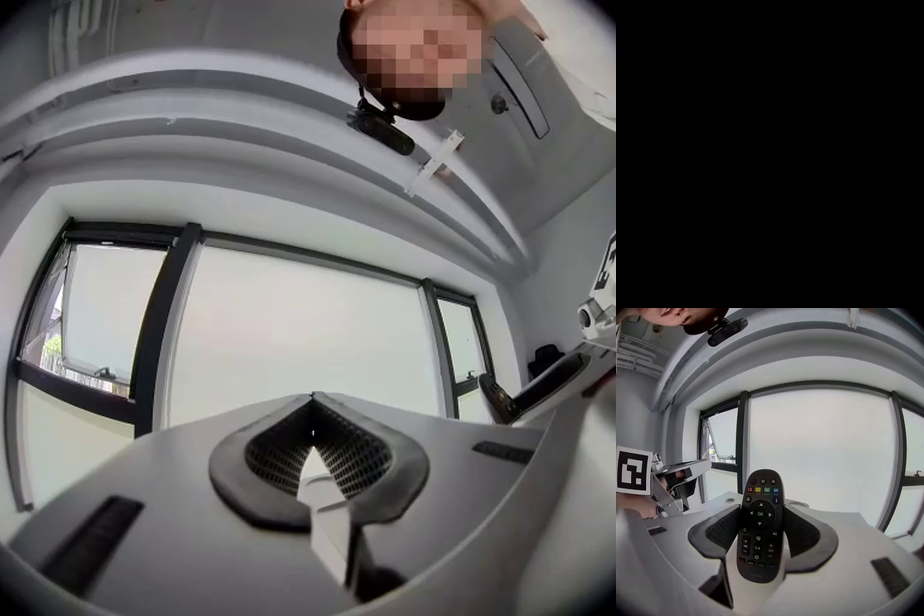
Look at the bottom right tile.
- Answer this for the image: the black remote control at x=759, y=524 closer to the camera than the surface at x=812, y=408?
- yes
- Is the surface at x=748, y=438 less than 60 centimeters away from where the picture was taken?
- no
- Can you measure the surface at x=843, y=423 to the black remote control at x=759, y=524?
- about 950 millimeters
